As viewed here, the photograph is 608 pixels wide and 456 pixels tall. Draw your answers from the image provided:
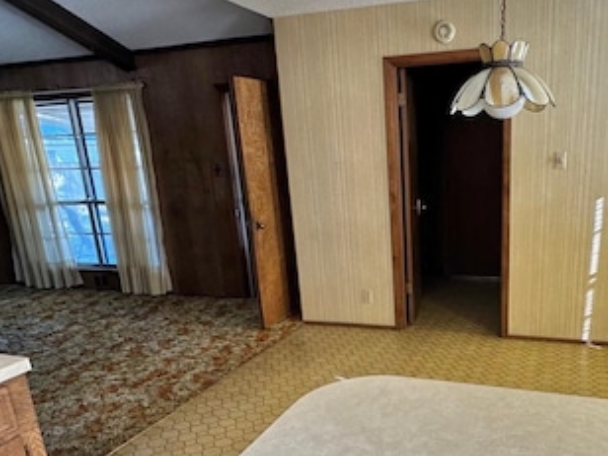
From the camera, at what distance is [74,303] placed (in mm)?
5803

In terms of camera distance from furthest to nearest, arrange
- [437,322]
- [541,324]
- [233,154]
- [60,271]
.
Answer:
[60,271]
[233,154]
[437,322]
[541,324]

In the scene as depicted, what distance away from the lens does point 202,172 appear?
5.48 metres

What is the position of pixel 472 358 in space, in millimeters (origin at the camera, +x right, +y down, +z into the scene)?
(1168, 901, 3421)

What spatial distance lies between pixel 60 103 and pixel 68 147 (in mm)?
429

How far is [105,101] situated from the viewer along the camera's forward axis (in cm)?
570

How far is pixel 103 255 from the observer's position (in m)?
6.36

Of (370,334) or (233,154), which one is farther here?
(233,154)

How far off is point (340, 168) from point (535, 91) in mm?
2322

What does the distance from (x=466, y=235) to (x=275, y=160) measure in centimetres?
231

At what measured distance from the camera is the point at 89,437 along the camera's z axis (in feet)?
9.84

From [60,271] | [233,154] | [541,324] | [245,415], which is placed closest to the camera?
[245,415]

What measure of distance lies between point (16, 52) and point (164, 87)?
1.52 m

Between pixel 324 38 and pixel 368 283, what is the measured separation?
5.99 feet

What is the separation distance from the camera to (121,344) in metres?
4.44

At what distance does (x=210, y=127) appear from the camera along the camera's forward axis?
538 cm

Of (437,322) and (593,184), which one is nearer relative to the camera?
(593,184)

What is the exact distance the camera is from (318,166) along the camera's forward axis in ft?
13.8

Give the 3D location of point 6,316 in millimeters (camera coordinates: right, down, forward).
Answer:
(-2614, 864, 5477)

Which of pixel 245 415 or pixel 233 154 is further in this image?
pixel 233 154

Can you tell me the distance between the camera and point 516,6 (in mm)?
3330

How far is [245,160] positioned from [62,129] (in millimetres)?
2910

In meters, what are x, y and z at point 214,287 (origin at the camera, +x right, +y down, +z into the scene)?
(-0.85, 0.63, 5.66)
